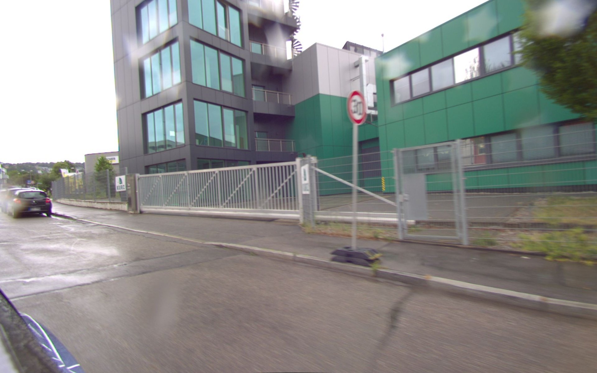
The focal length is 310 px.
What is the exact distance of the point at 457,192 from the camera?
6274 mm

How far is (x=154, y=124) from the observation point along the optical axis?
23.6 meters

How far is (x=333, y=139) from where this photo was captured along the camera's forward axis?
2599 cm

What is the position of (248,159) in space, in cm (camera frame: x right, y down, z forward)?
(-367, -206, 2520)

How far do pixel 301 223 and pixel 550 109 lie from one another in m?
10.4

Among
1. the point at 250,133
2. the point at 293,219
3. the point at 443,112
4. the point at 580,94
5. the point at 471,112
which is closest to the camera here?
the point at 580,94

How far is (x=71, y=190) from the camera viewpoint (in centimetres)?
2525

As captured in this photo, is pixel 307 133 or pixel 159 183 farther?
pixel 307 133

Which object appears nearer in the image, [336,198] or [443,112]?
[336,198]

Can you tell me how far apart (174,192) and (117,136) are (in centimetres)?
1514

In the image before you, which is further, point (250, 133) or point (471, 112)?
point (250, 133)

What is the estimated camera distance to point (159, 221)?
13.9 m

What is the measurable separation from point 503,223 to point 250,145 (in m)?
20.4

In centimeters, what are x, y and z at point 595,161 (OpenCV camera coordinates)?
(1060, -80, 1089)

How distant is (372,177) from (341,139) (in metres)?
4.07

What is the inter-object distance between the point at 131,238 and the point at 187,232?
1.66 meters

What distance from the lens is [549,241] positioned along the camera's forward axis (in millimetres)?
5686

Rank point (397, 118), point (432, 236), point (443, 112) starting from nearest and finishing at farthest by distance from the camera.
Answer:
point (432, 236)
point (443, 112)
point (397, 118)

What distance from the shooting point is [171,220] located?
14.3 metres

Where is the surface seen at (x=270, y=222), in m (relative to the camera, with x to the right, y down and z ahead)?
(-0.90, 1.38, 11.79)

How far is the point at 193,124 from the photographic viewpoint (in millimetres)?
21063

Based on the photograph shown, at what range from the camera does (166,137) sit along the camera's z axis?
2247cm

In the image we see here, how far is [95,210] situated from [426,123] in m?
20.8
